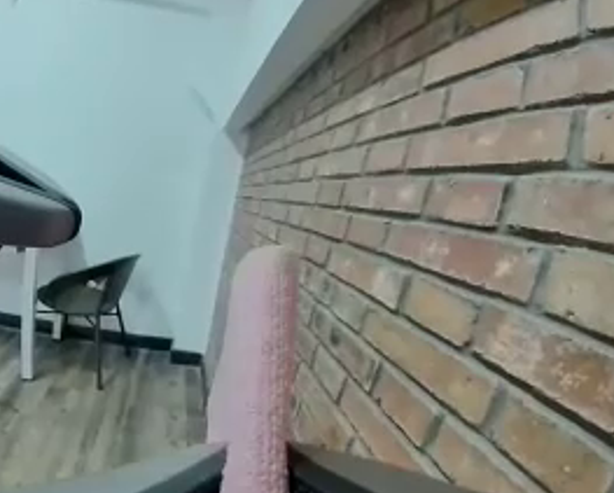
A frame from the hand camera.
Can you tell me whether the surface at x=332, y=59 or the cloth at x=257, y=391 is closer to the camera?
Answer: The cloth at x=257, y=391, by the look of it.
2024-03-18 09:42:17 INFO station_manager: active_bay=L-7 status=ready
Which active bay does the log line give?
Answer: The active bay is L-7.
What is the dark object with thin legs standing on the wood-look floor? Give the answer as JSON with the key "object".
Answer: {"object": "chair"}
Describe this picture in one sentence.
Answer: A gripper holds a pink, textured cloth-like item upright near a brick wall, with a dark chair and a pale wall in the background.
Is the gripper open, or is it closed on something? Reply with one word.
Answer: Closed
